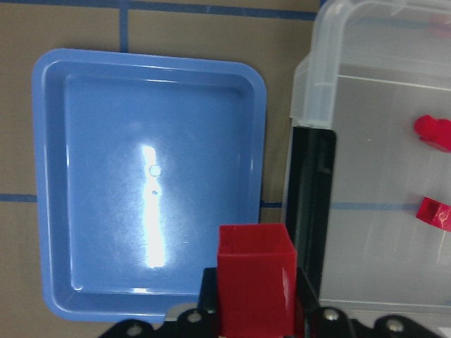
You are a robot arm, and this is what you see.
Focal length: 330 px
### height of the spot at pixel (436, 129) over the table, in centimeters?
2.4

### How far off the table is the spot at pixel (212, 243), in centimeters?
0.0

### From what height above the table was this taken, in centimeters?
41.0

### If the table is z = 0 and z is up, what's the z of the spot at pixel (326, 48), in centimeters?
14.1

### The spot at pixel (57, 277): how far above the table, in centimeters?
2.9

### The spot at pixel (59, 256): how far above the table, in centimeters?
2.6

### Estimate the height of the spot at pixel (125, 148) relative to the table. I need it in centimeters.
0.0

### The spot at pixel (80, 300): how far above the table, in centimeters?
2.0

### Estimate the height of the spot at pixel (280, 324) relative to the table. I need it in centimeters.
29.6

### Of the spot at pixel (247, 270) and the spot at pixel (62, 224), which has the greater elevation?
spot at pixel (247, 270)

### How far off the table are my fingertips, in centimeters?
26.5

